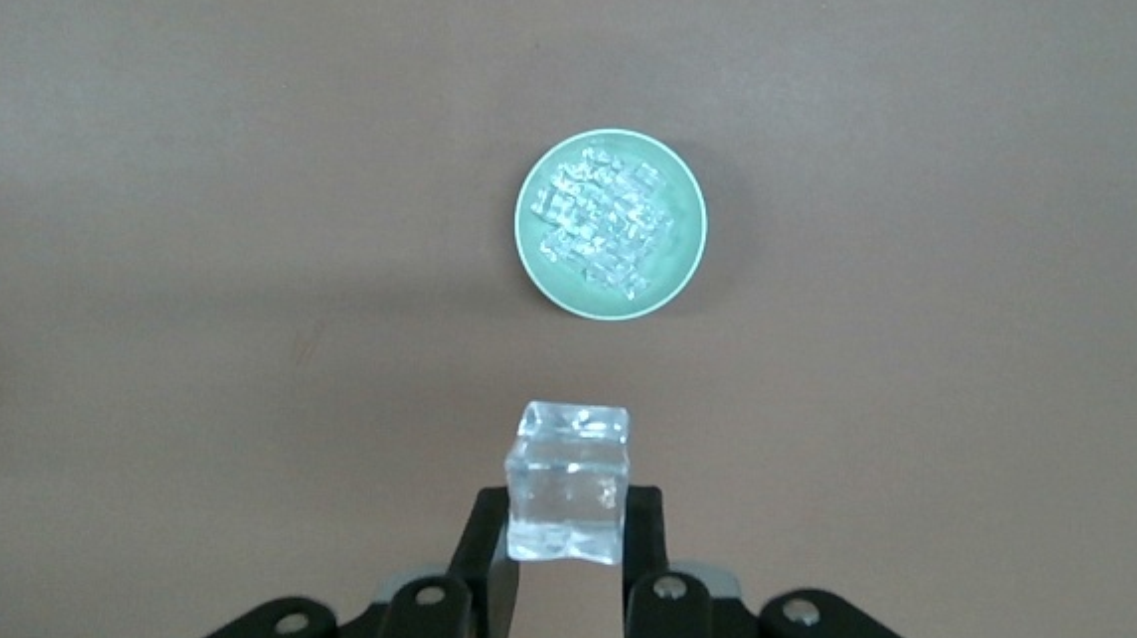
[INFO] point-to-point distance the green bowl near (674, 261)–the ice near (567, 466): 0.411 metres.
[INFO] shallower of the green bowl and the ice near (567, 466): The ice.
[INFO] the ice near (567, 466) - width: 0.024 metres.
[INFO] the green bowl width, estimated: 0.136 metres.
